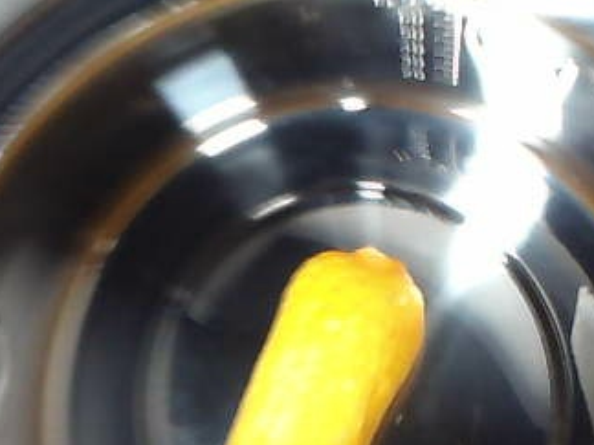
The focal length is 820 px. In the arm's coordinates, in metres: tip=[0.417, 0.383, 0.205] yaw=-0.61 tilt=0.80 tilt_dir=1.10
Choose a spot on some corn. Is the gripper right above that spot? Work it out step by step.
Corn: at (310, 422)
Spot straight below the gripper: (337, 406)
Error right in the picture ≈ -0.007 m
Error up in the picture ≈ -0.004 m
Picture right, in the arm's axes = (cos(yaw), sin(yaw)) = (cos(-0.61), sin(-0.61)) = (0.820, -0.573)
Picture up, in the arm's axes = (-sin(yaw), cos(yaw)) = (0.573, 0.820)
Move = error right * picture right + error up * picture up = -0.007 * (0.820, -0.573) + (-0.004) * (0.573, 0.820) = (-0.008, 0.001) m
Target = tip + move = (0.417, 0.383) + (-0.008, 0.001) = (0.409, 0.384) m
Length of the move = sqrt((-0.008)^2 + 0.001^2) = 0.008 m
Lined up (within 0.02 m)? 0.008 < 0.02, so yes
